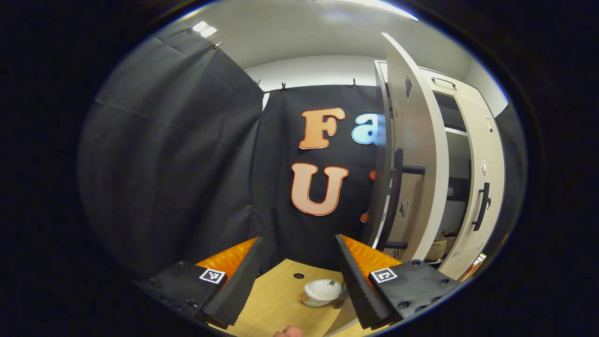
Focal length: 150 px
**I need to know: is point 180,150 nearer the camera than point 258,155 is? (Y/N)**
Y.

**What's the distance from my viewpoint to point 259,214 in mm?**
1034

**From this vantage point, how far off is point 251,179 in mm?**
1085

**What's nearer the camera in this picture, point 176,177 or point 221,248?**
point 176,177

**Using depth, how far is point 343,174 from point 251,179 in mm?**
662

